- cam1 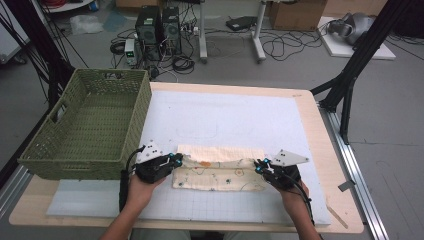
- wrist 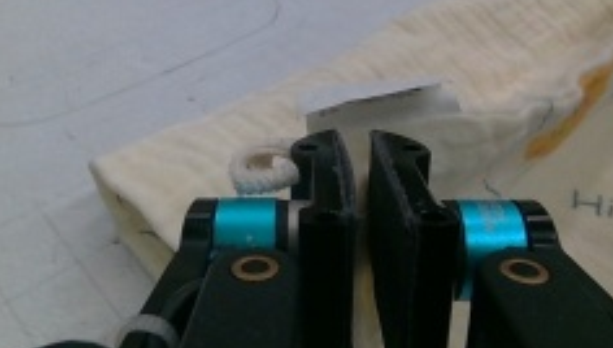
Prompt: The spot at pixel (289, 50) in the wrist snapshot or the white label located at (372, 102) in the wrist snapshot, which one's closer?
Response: The white label located at (372, 102) in the wrist snapshot sits closer.

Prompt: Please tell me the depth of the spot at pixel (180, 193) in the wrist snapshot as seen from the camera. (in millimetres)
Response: About 156 mm from the camera.

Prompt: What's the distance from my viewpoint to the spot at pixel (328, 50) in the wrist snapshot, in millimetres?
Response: Roughly 239 mm.

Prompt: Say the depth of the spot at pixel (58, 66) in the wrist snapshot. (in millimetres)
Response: Somewhere near 211 mm.

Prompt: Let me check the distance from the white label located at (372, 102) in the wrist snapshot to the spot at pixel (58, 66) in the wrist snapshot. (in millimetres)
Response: My estimate is 135 mm.

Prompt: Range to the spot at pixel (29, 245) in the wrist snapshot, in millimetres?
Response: 158 mm.

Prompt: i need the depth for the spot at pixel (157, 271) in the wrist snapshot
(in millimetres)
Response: Maybe 152 mm.

